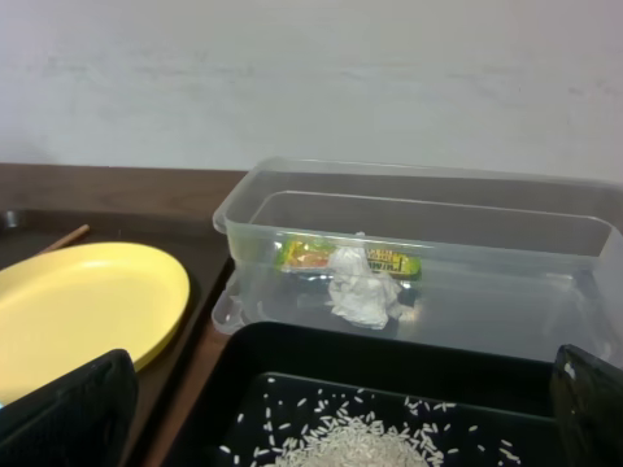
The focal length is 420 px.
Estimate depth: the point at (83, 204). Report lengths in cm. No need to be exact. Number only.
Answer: 54
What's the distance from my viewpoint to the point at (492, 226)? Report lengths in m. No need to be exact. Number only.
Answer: 0.37
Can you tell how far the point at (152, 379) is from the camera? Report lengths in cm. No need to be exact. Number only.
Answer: 30
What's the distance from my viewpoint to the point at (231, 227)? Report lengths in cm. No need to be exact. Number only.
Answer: 28
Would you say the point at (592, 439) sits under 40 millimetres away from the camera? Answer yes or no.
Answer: No
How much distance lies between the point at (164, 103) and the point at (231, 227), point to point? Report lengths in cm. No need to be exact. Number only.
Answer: 38
